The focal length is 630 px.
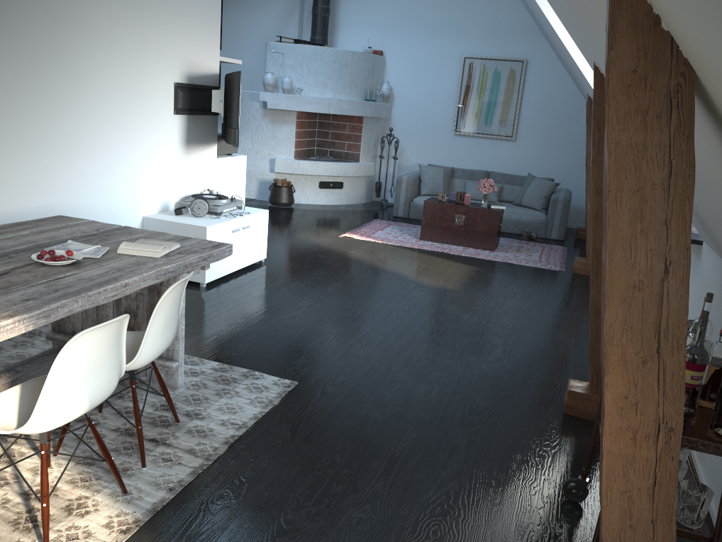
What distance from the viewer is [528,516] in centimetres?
256

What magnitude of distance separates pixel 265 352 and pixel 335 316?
905 millimetres

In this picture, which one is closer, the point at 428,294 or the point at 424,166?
the point at 428,294

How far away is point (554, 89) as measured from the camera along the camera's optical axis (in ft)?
30.6

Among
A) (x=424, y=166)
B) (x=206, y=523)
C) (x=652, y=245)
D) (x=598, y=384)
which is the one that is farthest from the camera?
(x=424, y=166)

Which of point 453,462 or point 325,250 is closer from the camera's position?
point 453,462

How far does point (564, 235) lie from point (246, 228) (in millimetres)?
4855

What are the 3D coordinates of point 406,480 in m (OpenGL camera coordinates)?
(0.19, -0.91, -2.72)

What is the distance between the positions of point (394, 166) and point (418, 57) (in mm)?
1738

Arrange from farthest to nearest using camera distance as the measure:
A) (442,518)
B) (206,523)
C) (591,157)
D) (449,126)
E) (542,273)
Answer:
1. (449,126)
2. (542,273)
3. (591,157)
4. (442,518)
5. (206,523)

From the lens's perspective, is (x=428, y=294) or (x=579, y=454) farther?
(x=428, y=294)

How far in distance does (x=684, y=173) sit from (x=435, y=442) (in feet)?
7.09

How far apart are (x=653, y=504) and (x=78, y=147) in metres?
4.22

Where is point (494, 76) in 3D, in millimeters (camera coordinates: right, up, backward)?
(2027, 2941, -9541)

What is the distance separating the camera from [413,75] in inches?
392

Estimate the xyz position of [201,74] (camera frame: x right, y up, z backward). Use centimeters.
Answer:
(-142, 175, -560)

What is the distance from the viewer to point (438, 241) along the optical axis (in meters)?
7.67

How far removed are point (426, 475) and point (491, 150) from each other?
25.5 feet

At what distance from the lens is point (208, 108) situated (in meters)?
5.77

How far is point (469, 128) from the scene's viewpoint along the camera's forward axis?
32.2 ft

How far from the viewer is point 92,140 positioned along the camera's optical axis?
4486 mm

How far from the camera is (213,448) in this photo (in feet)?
9.24

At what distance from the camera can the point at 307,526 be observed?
2.37 metres
